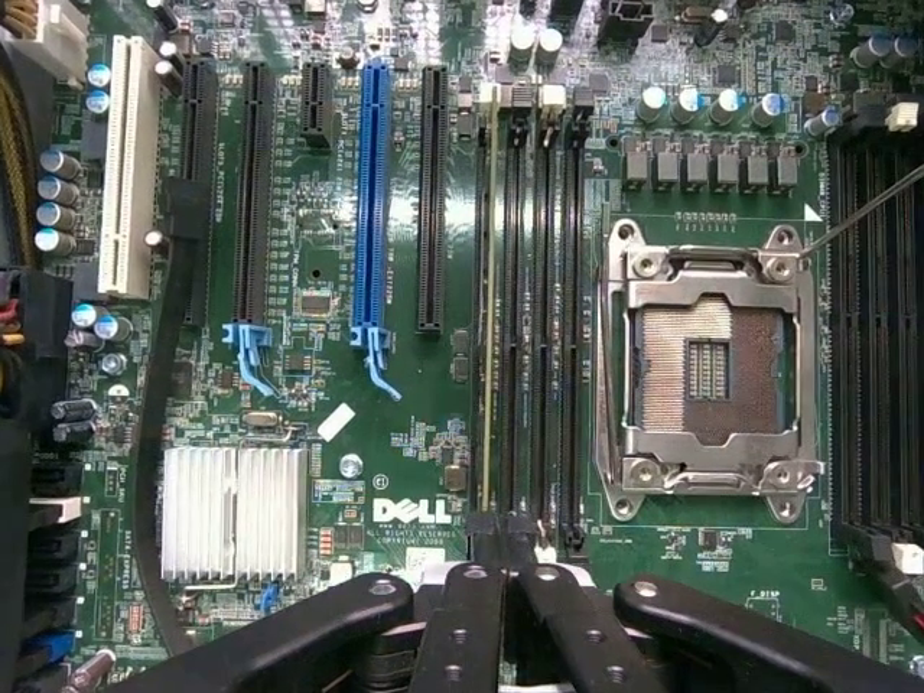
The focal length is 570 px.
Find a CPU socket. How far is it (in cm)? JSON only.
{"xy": [708, 325], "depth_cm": 19.4}
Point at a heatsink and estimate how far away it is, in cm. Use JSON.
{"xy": [236, 501], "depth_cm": 18.5}
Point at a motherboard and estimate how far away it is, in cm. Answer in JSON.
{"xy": [419, 267], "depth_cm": 19.4}
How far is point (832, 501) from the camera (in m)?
0.194
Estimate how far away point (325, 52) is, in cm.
20.1
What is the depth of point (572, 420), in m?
0.193
